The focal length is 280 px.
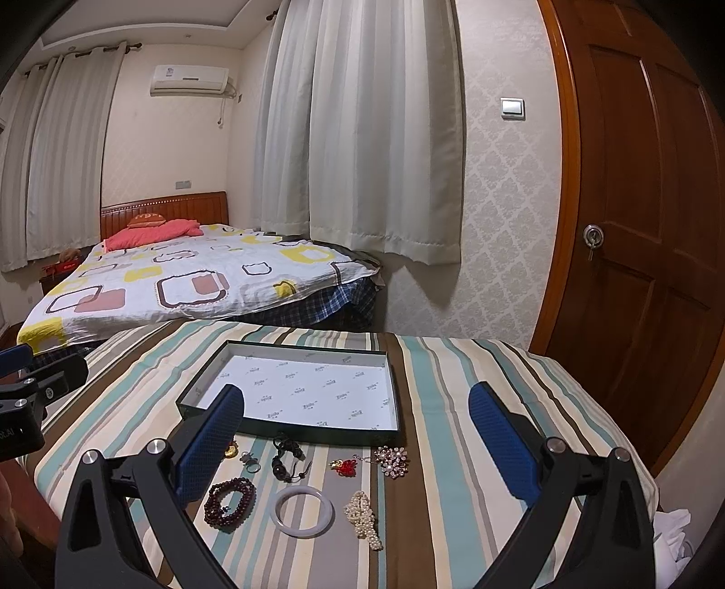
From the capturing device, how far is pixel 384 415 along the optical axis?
1.354 ft

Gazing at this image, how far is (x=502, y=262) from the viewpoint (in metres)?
0.850

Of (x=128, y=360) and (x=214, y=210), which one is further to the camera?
(x=214, y=210)

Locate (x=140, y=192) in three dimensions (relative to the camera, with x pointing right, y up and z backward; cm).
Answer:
(-208.3, 115.5, -193.6)

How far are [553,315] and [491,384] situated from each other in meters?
0.474

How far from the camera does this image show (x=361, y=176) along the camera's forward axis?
41.58 inches

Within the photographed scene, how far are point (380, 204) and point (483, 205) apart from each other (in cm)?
42.6

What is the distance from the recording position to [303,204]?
1485 mm

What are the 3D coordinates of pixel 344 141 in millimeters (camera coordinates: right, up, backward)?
(-43, 755, -1073)

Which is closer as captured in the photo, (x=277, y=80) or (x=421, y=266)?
(x=421, y=266)

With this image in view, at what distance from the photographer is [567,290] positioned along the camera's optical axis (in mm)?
688

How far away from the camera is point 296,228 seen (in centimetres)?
153.5

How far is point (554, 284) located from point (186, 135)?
3.198 metres

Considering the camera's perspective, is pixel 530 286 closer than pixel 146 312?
No

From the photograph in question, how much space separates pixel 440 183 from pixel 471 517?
0.935 m

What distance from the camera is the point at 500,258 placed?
0.852 m

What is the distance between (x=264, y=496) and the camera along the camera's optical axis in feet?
0.859

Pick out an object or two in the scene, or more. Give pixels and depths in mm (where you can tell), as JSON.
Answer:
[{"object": "wooden door", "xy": [643, 253]}, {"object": "rhinestone brooch", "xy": [390, 460], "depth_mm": 318}, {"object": "dark shallow box", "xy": [290, 427], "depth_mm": 340}, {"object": "dark red bead bracelet", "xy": [229, 495]}, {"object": "black cord bracelet", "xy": [287, 459]}, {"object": "red knot charm", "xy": [344, 465], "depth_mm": 309}]
